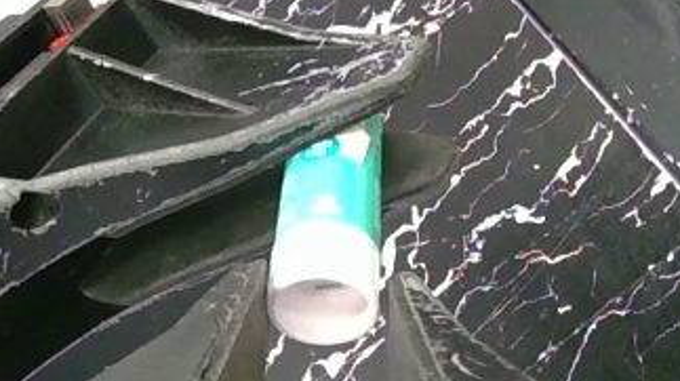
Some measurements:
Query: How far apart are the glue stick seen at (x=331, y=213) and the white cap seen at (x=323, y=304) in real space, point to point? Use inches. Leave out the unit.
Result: 0.6
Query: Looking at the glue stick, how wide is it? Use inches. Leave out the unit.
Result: 0.7
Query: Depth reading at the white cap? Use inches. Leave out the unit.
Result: 5.5
